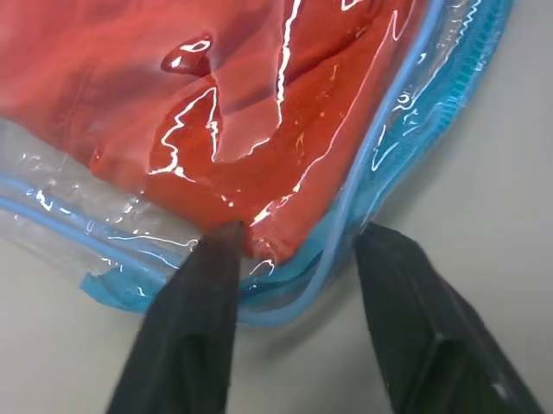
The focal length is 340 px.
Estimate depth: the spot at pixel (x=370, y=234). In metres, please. From the lens, the spot at pixel (x=370, y=234) is about 0.084 metres away.
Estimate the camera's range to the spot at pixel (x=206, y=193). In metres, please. The depth at the spot at pixel (x=206, y=193) is 0.102 metres.
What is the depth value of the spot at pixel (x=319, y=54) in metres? The spot at pixel (x=319, y=54) appears at a camera distance of 0.100 metres.
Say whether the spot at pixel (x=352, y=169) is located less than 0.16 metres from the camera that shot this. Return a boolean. true
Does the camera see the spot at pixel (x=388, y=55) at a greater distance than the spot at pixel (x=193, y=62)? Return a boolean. false
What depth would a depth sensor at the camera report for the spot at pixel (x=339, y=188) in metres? Along the camera's viewing axis, the spot at pixel (x=339, y=188) is 0.089 metres out.
